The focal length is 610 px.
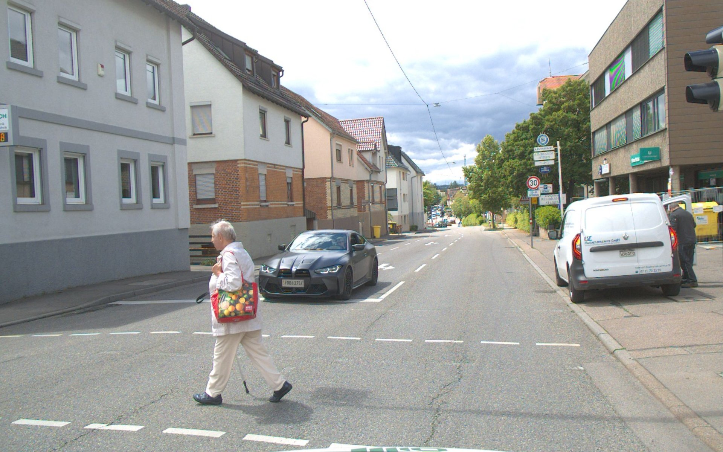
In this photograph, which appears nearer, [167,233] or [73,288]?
[73,288]

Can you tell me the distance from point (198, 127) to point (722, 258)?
21103 mm

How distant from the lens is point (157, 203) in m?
20.0

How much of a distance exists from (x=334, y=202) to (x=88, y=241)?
27210 millimetres

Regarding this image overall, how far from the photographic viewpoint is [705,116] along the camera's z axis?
23.5 metres

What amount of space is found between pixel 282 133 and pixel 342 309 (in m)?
22.1

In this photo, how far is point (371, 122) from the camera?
6120 centimetres

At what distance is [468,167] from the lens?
76.6 meters

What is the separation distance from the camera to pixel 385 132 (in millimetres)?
62455

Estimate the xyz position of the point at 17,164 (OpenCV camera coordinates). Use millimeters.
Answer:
(-7998, -1260, 13882)

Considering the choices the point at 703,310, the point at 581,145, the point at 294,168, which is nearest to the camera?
the point at 703,310

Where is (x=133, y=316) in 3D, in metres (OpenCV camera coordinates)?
(-4.39, 1.69, 11.41)

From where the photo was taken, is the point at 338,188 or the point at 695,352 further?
the point at 338,188

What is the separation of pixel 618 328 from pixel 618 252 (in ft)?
7.91

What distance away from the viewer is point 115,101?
57.8 feet

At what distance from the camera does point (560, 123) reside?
44.4 m

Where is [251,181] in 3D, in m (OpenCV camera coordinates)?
(-5.30, -1.79, 27.76)

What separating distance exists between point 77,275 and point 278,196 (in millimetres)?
16119

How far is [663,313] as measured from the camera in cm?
910

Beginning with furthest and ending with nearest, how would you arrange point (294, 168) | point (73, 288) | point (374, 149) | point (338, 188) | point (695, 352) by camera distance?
point (374, 149) → point (338, 188) → point (294, 168) → point (73, 288) → point (695, 352)

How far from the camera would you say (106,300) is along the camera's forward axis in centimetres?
1363

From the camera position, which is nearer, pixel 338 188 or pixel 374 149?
pixel 338 188

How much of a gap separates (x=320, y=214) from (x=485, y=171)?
36.6m
